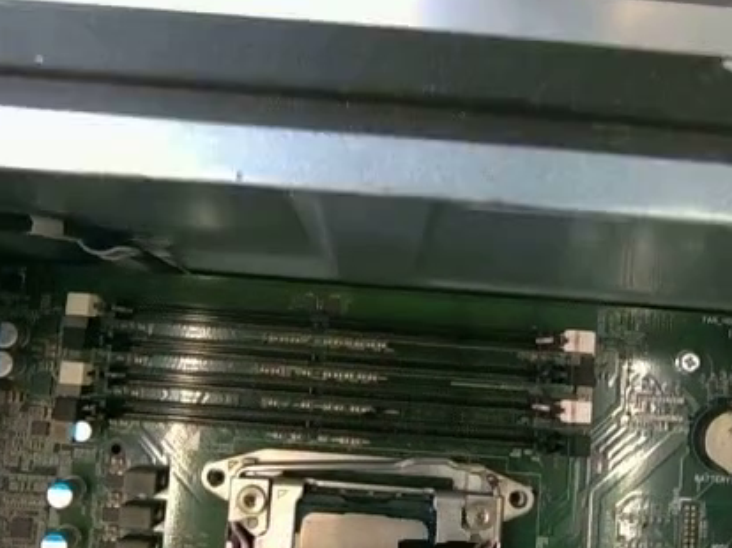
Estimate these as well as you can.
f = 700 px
**I'm wondering how far the silver cpu cover seen at (248, 529) is from point (603, 430). Give it in cm.**
11.5 cm

**How far does point (603, 430) lie from the point of view of this shot (cm)?**
21.7 cm

**Would you say point (580, 517) lies more than 9 cm from where the camera is? Return a boolean.**
true

